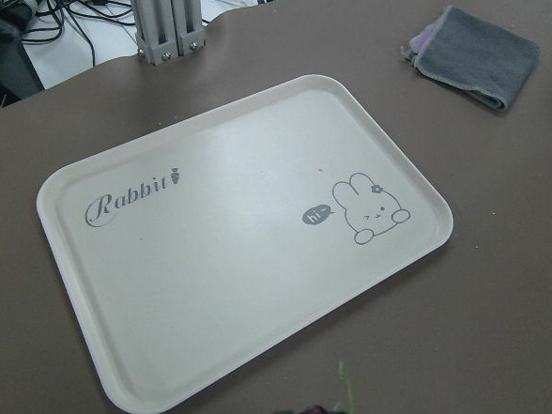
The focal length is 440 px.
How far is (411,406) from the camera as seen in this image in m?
0.310

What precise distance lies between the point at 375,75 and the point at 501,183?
6.83 inches

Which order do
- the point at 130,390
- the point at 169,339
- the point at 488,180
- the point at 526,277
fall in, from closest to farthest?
the point at 130,390, the point at 169,339, the point at 526,277, the point at 488,180

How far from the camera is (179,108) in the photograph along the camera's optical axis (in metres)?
0.434

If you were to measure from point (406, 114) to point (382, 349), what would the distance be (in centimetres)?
24.4

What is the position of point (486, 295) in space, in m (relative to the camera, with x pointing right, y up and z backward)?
(0.173, -0.072, -0.357)

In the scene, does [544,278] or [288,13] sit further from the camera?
[288,13]

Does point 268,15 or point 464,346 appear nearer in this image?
point 464,346

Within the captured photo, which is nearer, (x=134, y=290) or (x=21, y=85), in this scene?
(x=134, y=290)

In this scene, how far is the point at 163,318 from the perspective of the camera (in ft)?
1.080

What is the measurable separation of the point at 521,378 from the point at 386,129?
9.76 inches

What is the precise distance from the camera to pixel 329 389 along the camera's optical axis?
0.313m

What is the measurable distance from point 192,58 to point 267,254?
9.44 inches

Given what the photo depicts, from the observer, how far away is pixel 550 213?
1.318 feet

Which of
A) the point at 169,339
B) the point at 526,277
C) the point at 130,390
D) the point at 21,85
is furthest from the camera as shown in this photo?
the point at 21,85

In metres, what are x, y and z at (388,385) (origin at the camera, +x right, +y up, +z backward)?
(0.081, -0.129, -0.317)

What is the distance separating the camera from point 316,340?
33.0 cm

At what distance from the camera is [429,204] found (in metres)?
0.394

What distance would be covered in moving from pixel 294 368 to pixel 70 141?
284 mm

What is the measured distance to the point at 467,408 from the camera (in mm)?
312

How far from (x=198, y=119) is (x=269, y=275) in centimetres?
16.8

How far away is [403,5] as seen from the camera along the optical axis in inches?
21.45

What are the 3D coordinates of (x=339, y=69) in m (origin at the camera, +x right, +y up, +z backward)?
(0.069, 0.150, -0.477)
